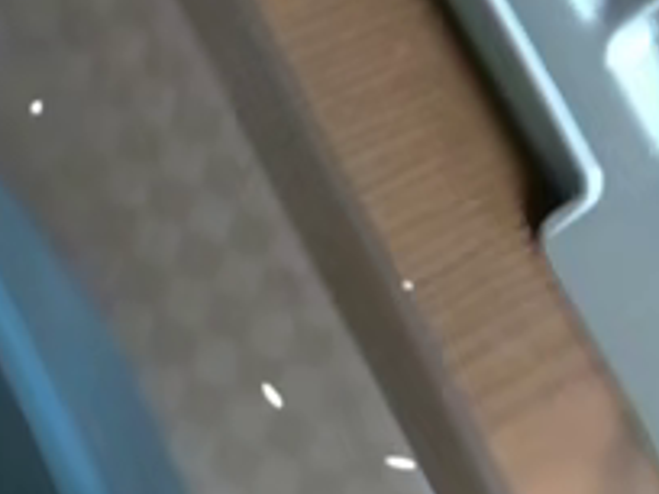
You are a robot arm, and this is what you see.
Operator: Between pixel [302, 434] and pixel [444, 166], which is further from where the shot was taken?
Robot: pixel [444, 166]
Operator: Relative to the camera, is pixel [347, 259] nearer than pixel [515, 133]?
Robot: yes
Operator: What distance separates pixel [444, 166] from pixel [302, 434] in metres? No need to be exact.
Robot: 0.10 m
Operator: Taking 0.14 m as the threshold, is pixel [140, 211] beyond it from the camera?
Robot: yes
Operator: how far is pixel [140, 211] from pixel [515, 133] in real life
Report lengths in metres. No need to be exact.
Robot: 0.13 m
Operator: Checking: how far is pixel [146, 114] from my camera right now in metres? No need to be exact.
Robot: 0.29 m
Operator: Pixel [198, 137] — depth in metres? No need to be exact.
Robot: 0.30 m
